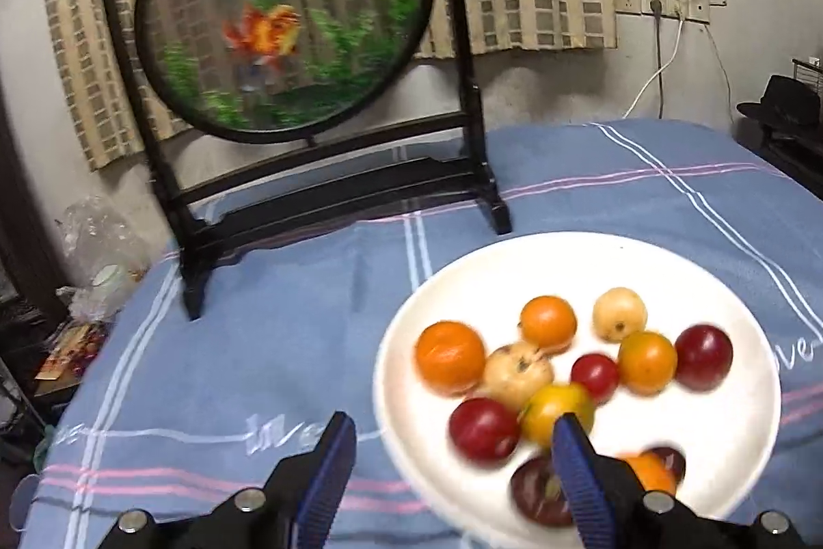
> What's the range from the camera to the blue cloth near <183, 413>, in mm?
276mm
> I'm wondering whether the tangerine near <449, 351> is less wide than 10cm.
Yes
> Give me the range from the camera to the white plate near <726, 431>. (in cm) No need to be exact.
21cm
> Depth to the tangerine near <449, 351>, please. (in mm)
243mm
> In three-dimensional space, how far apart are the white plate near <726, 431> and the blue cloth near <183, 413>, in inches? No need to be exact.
15in
